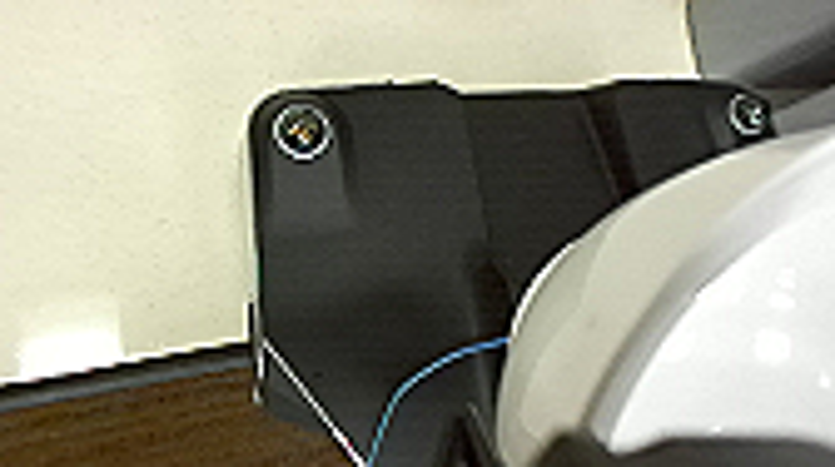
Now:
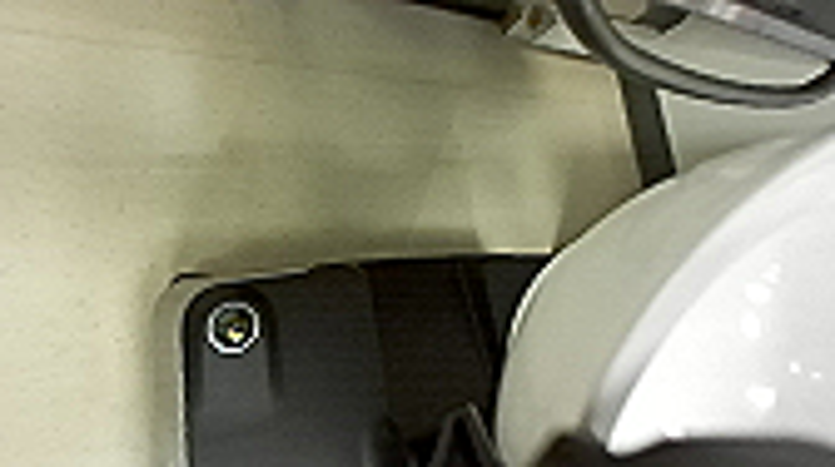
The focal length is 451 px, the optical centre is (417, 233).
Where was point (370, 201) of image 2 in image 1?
[475, 58]
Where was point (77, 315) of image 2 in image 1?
[190, 171]
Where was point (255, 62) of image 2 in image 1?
out of view
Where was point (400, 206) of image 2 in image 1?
[511, 64]
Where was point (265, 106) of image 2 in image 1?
out of view
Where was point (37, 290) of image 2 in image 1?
[156, 148]
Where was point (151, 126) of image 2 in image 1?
out of view
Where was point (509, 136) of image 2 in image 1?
out of view
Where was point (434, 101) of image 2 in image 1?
out of view
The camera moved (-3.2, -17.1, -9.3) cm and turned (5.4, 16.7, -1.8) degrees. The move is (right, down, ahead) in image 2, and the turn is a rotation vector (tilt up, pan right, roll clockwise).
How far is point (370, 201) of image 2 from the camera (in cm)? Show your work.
Match in image 1: (475, 58)
Lens distortion: small
With the camera's turn undone = (475, 58) rotated by (-5.4, -16.7, 1.8) degrees = (347, 105)
Disparity in y = 105 − 201 = -96 px
Pixels from centre = 105 − 233 = -128 px
Depth = (focal length × move down − pixels from centre × move ahead) ÷ disparity = (451 × (-17.1) − (-128) × (-9.3)) ÷ (-96) = (-7712.1 − 1190.4) ÷ (-96) = -8902.5 ÷ (-96) = 92.7 cm
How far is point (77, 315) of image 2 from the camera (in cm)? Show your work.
Match in image 1: (190, 171)
Lens distortion: small
With the camera's turn undone = (190, 171) rotated by (-5.4, -16.7, 1.8) degrees = (-4, 194)
Disparity in y = 194 − 315 = -121 px
Pixels from centre = 194 − 233 = -39 px
Depth = (focal length × move down − pixels from centre × move ahead) ÷ disparity = (451 × (-17.1) − (-39) × (-9.3)) ÷ (-121) = (-7712.1 − 362.7) ÷ (-121) = -8074.8 ÷ (-121) = 66.7 cm
